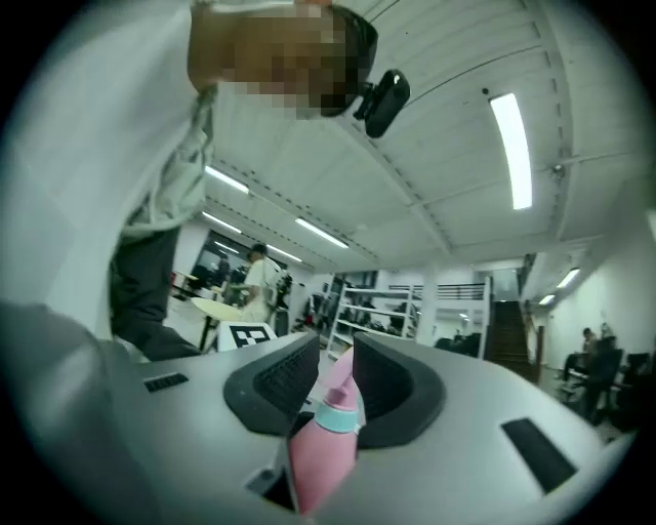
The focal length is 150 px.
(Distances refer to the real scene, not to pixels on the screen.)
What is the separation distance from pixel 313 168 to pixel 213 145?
1.60m

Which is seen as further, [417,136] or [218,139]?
[218,139]

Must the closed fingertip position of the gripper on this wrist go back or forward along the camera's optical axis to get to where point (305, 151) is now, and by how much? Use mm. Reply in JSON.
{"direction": "forward", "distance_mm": 1582}

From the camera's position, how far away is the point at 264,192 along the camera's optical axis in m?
2.55

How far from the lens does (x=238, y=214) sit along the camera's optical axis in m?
3.61

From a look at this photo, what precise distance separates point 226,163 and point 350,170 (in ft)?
6.71

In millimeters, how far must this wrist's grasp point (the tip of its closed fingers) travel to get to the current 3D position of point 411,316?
3239

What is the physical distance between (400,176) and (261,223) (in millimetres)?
3317

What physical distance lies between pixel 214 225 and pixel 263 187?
110.88 inches

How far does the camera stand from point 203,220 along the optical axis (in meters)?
3.85

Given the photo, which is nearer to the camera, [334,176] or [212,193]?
[334,176]

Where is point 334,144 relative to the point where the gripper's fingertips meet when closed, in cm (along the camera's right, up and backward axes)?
(4.8, 135.1, -142.1)

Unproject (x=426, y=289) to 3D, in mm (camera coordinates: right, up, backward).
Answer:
(1925, -630, -2794)

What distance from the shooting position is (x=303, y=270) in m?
5.35

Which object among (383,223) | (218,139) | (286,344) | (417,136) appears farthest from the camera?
(383,223)

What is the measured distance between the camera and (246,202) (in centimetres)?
303.1

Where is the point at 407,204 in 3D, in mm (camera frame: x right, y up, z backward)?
(1059, 746, -1960)

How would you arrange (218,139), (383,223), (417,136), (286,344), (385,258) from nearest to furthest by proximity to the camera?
(286,344) < (417,136) < (218,139) < (383,223) < (385,258)

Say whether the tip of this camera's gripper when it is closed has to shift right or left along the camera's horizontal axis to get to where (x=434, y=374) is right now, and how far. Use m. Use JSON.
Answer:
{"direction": "right", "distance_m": 0.049}

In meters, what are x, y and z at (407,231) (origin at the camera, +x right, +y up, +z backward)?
(1.440, 0.511, -2.727)

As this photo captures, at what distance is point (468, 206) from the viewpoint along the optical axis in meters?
1.74

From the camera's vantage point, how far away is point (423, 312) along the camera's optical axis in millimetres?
2666

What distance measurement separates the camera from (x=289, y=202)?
2.79 meters

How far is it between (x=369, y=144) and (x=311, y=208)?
5.447 feet

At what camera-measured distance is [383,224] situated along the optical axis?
2737 millimetres

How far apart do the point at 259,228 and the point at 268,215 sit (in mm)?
773

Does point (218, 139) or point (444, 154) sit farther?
point (218, 139)
